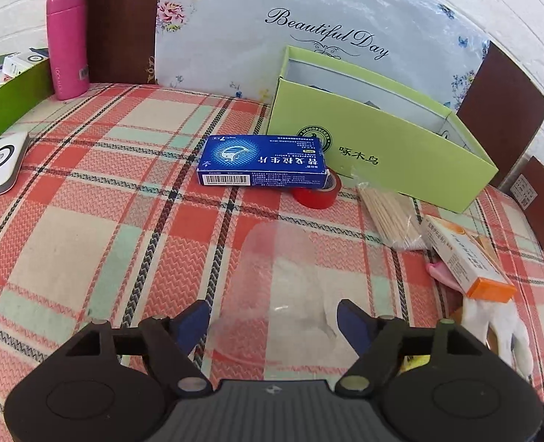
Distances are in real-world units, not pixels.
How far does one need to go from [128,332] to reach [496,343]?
261mm

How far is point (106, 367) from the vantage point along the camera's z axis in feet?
0.191

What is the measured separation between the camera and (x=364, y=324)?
0.107 metres

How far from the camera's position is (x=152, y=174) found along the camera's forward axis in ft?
0.768

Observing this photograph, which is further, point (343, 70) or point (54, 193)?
point (343, 70)

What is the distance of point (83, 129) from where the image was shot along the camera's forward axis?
10.12 inches

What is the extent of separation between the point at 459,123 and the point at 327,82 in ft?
0.694

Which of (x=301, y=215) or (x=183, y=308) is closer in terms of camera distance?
(x=183, y=308)

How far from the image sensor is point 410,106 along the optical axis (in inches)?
14.20

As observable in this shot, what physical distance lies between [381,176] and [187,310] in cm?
25.1

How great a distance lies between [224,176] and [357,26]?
28.3 centimetres

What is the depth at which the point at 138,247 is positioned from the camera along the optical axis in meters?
0.186

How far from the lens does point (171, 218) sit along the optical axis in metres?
0.210

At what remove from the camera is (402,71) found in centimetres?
32.8

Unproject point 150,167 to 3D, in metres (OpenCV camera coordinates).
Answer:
(-0.115, -0.052, 0.240)

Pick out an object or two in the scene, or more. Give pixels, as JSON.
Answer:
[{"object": "clear plastic cup", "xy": [276, 279]}]

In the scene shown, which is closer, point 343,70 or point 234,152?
point 234,152

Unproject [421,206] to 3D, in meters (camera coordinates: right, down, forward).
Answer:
(0.182, -0.020, 0.300)
